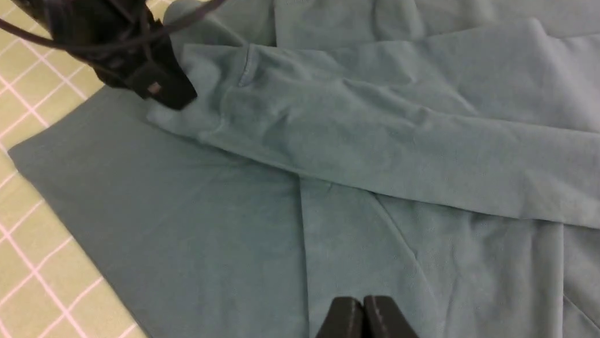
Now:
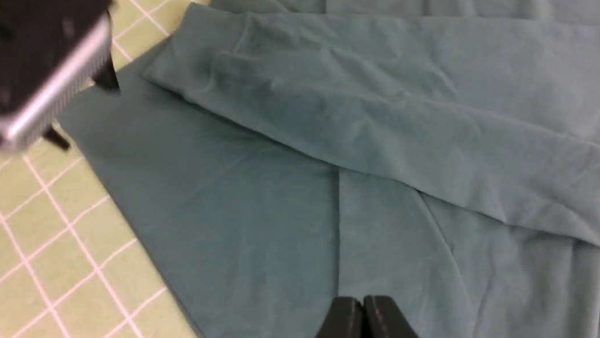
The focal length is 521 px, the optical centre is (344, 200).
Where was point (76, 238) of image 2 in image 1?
[42, 282]
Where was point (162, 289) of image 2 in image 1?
[132, 326]
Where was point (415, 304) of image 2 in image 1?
hidden
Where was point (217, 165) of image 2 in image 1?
[179, 195]
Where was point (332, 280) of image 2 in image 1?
[301, 298]
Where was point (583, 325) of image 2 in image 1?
[548, 315]
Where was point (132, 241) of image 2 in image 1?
[98, 280]
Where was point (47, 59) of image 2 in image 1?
moved
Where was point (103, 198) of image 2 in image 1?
[67, 240]
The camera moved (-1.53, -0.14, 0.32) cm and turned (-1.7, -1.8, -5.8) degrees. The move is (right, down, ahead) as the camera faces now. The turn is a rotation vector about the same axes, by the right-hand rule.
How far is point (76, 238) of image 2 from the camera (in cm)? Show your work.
Match in image 1: (42, 282)
Lens distortion: small
Corrected for the turn = (42, 282) rotated by (1.7, 1.8, 5.8) degrees = (59, 236)
Parallax in x = 59 − 76 = -17 px
Pixels from centre = 59 − 344 = -285 px
Depth = (focal length × move right − pixels from centre × move ahead) ÷ parallax = (521 × (-1.53) − (-285) × 0.32) ÷ (-17) = (-797.13 − (-91.2)) ÷ (-17) = -705.93 ÷ (-17) = 41.5 cm
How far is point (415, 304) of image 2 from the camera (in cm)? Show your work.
Match in image 1: hidden, so can't triangulate
Estimated depth ≈ 33.0 cm
